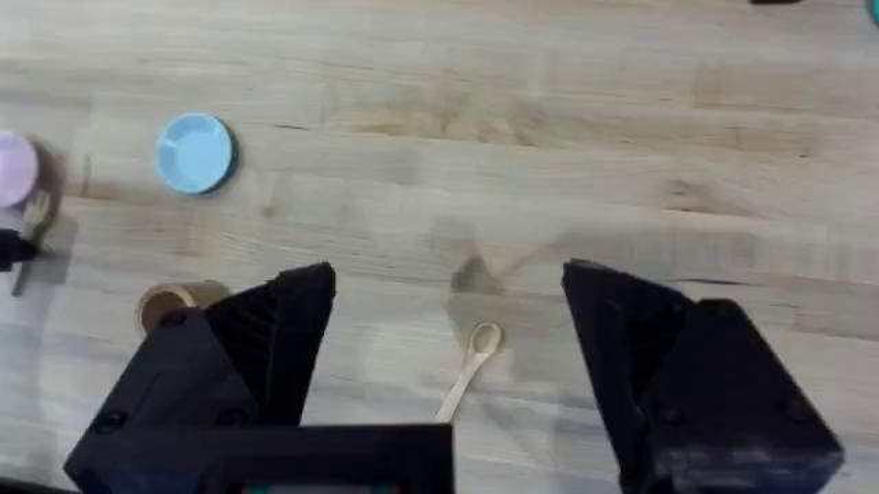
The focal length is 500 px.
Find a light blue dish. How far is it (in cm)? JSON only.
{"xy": [194, 146], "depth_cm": 49.3}
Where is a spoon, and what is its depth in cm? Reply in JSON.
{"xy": [486, 335], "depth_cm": 44.8}
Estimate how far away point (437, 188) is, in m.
0.464
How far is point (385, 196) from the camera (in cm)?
47.0
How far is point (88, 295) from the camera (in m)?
0.503
